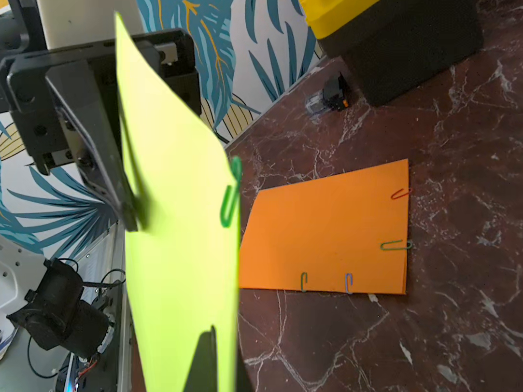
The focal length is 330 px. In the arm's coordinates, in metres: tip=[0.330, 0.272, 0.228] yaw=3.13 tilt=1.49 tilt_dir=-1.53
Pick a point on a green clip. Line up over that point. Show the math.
Green clip: pixel (396, 245)
Where the gripper would land: below the picture
Error right in the picture ≈ 0.063 m
Error up in the picture ≈ 0.170 m
Picture right, in the arm's axes = (cos(yaw), sin(yaw)) = (cos(3.13), sin(3.13)) = (-1.000, 0.012)
Picture up, in the arm's axes = (-sin(yaw), cos(yaw)) = (-0.012, -1.000)
Move = error right * picture right + error up * picture up = 0.063 * (-1.000, 0.012) + 0.170 * (-0.012, -1.000) = (-0.065, -0.169) m
Target = tip + move = (0.330, 0.272) + (-0.065, -0.169) = (0.265, 0.103) m
Length of the move = sqrt((-0.065)^2 + (-0.169)^2) = 0.181 m
Already lined up (within 0.02 m)? 0.181 >= 0.02, so no
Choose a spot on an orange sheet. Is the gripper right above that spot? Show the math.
Orange sheet: pixel (321, 238)
Where the gripper would land: below the picture
Error right in the picture ≈ -0.002 m
Error up in the picture ≈ 0.218 m
Picture right, in the arm's axes = (cos(yaw), sin(yaw)) = (cos(3.13), sin(3.13)) = (-1.000, 0.012)
Picture up, in the arm's axes = (-sin(yaw), cos(yaw)) = (-0.012, -1.000)
Move = error right * picture right + error up * picture up = -0.002 * (-1.000, 0.012) + 0.218 * (-0.012, -1.000) = (-0.001, -0.218) m
Target = tip + move = (0.330, 0.272) + (-0.001, -0.218) = (0.329, 0.054) m
Length of the move = sqrt((-0.001)^2 + (-0.218)^2) = 0.218 m
Lined up (within 0.02 m)? 0.218 >= 0.02, so no
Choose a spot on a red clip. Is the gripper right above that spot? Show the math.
Red clip: pixel (402, 192)
Where the gripper would land: below the picture
Error right in the picture ≈ 0.093 m
Error up in the picture ≈ 0.222 m
Picture right, in the arm's axes = (cos(yaw), sin(yaw)) = (cos(3.13), sin(3.13)) = (-1.000, 0.012)
Picture up, in the arm's axes = (-sin(yaw), cos(yaw)) = (-0.012, -1.000)
Move = error right * picture right + error up * picture up = 0.093 * (-1.000, 0.012) + 0.222 * (-0.012, -1.000) = (-0.096, -0.221) m
Target = tip + move = (0.330, 0.272) + (-0.096, -0.221) = (0.234, 0.051) m
Length of the move = sqrt((-0.096)^2 + (-0.221)^2) = 0.241 m
Lined up (within 0.02 m)? 0.241 >= 0.02, so no
